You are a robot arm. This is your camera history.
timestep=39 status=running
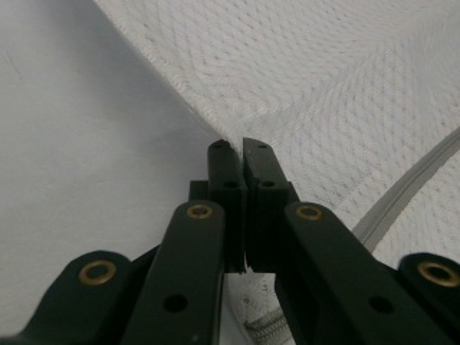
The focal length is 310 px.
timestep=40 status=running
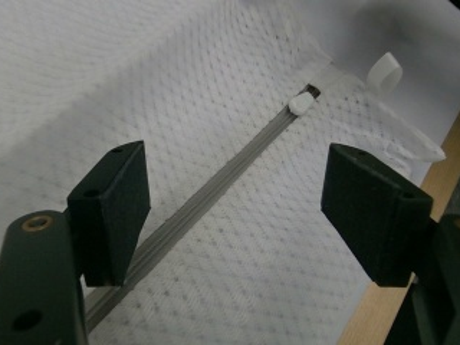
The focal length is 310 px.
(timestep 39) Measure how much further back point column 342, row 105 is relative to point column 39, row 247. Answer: roughly 5.0 cm
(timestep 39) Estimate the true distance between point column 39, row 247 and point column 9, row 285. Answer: roughly 1.7 cm
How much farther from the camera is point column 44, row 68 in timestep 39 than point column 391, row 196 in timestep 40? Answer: 6.3 cm
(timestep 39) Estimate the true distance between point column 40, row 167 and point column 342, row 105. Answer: roughly 15.5 cm
